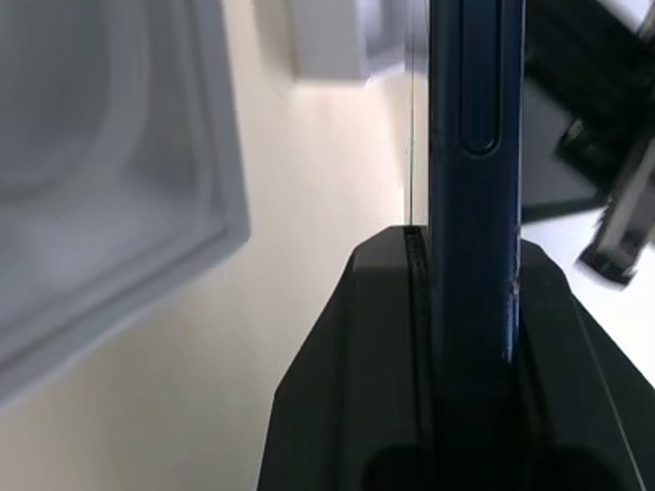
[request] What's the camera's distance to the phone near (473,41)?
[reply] 6.0 centimeters
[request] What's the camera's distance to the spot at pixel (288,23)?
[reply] 21.4 centimeters
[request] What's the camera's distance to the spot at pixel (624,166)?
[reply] 17.7 centimeters
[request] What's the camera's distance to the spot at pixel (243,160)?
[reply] 19.5 centimeters
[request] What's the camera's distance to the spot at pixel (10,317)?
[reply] 12.5 centimeters
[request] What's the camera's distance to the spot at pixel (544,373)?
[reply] 6.3 centimeters
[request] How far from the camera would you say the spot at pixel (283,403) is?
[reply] 6.5 centimeters
